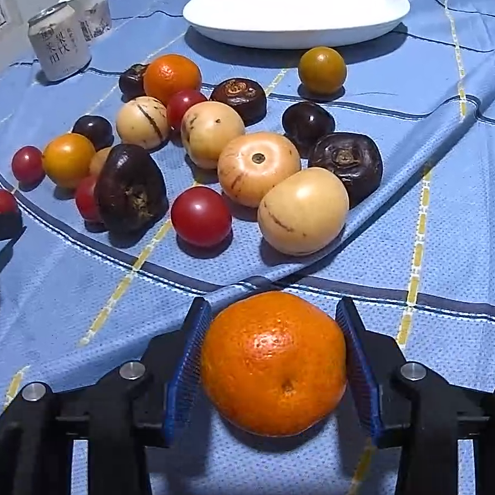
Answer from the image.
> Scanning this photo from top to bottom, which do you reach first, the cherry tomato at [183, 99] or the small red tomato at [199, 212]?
The cherry tomato
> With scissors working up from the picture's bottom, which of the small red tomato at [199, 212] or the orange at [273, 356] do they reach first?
The orange
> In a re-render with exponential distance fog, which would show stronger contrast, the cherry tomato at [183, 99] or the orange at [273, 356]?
The orange
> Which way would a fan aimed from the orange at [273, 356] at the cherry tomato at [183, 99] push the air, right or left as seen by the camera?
Left
